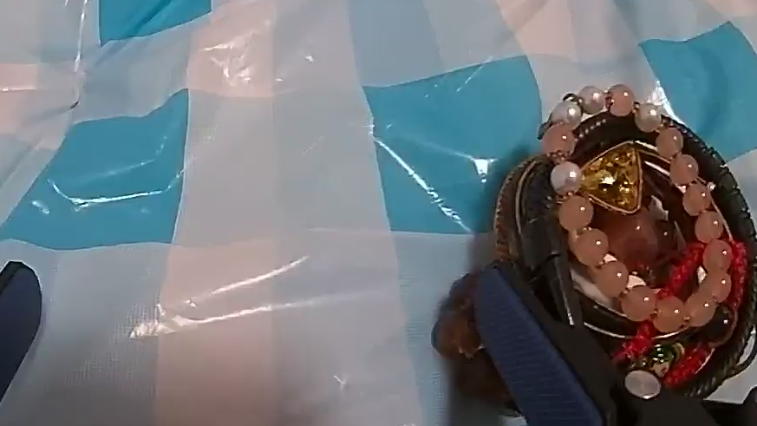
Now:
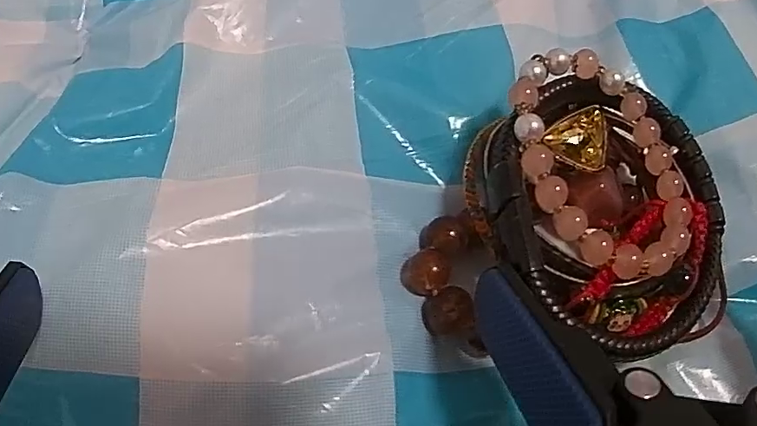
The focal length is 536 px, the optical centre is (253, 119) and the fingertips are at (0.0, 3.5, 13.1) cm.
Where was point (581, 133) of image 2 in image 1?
[615, 172]
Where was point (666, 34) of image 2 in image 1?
[689, 54]
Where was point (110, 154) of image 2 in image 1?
[114, 215]
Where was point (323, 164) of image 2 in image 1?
[344, 221]
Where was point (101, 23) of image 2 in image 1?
[99, 64]
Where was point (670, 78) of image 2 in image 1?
[696, 102]
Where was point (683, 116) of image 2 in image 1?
[716, 146]
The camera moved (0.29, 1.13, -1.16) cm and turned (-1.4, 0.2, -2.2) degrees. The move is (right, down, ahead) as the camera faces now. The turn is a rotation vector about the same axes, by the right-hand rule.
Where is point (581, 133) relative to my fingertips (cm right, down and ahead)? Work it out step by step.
In image 1: (615, 172)
Lens distortion: too large to triangulate
Estimated depth ≈ 12.9 cm
Right of the camera ≈ 9.2 cm
Down from the camera ≈ 0.4 cm
From the fingertips = (right, down, depth) - fingertips = (9.2, 0.4, 12.9) - (0.0, 3.5, 13.1) = (9.2, -3.1, -0.2) cm
Would the fingertips close on that exact spot? no
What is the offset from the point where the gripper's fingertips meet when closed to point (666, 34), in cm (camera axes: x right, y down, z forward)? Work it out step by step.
In image 1: (689, 54)
Lens distortion: too large to triangulate
Estimated depth ≈ 16.3 cm
Right of the camera ≈ 16.3 cm
Down from the camera ≈ -3.4 cm
From the fingertips = (right, down, depth) - fingertips = (16.3, -3.4, 16.3) - (0.0, 3.5, 13.1) = (16.3, -6.9, 3.2) cm
Would the fingertips close on that exact spot? no
